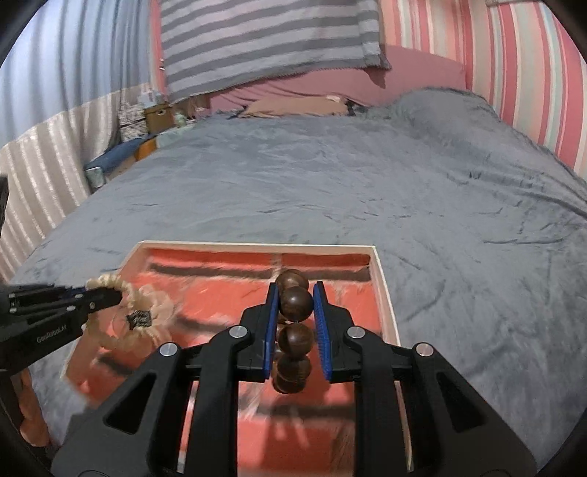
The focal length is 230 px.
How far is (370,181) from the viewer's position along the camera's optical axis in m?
0.467

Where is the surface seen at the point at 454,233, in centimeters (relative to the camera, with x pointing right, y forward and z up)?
(26.3, 30.7, 0.1)

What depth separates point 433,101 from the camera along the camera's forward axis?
93.0 centimetres

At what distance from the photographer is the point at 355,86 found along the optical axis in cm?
127.9

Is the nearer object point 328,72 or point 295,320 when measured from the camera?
point 295,320

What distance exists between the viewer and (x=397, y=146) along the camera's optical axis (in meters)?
0.680

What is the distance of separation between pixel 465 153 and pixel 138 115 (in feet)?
7.133

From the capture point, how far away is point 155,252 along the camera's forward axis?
291 mm

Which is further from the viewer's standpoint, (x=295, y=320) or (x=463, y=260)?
(x=463, y=260)

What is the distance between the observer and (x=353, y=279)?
0.261 m

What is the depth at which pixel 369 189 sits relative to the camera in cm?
43.6

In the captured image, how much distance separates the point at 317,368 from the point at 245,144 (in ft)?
2.443

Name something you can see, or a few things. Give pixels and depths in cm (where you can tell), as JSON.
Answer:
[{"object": "striped blanket", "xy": [264, 40], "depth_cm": 114.4}, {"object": "tray", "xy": [382, 279], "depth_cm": 21.9}, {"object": "brown wooden bead bracelet", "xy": [295, 303]}]

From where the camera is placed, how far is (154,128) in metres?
1.573

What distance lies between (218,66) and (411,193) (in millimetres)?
1650

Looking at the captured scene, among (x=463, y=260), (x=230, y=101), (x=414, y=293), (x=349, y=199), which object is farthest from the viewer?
(x=230, y=101)

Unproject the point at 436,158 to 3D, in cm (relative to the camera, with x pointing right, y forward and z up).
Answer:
(43.5, 57.1, 22.9)

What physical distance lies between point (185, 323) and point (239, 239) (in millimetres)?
151
